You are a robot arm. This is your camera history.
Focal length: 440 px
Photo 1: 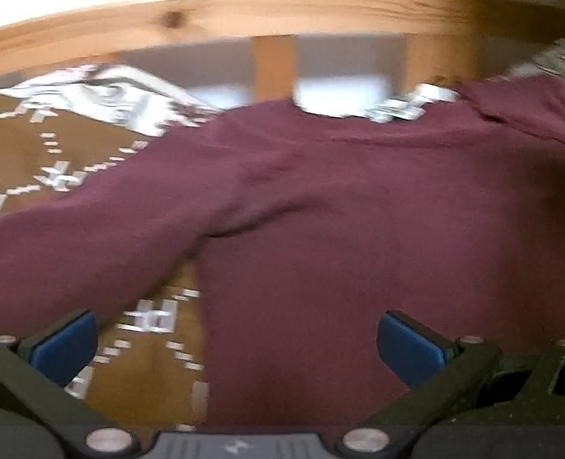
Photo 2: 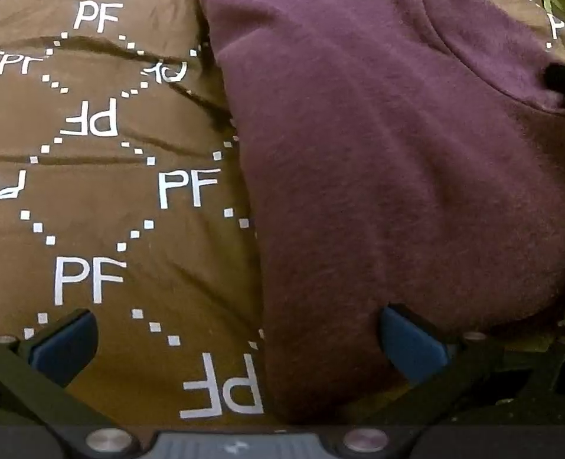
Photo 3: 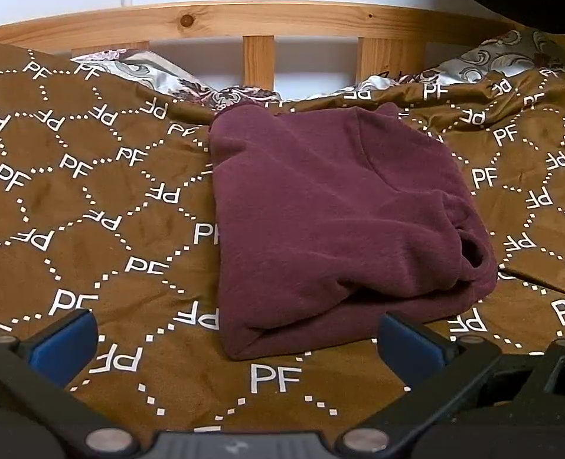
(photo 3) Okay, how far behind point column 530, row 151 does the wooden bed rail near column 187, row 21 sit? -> My estimate is 12.2 centimeters.
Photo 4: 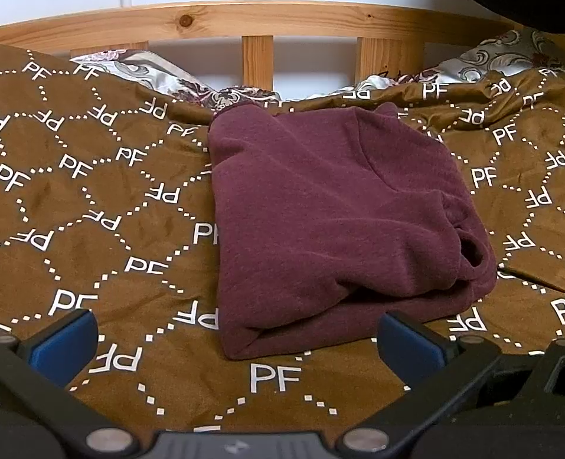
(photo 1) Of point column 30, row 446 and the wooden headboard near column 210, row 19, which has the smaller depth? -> Point column 30, row 446, it seems.
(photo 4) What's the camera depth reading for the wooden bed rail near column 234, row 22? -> Roughly 59.6 centimeters.
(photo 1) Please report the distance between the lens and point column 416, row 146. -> Depth: 37.7 centimeters.
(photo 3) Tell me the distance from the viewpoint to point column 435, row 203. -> I'd say 29.5 centimeters.
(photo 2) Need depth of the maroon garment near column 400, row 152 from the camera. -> I'd say 17.1 centimeters.
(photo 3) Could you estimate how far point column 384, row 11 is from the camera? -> 63.1 centimeters from the camera.
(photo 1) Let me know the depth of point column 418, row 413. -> Approximately 7.0 centimeters.
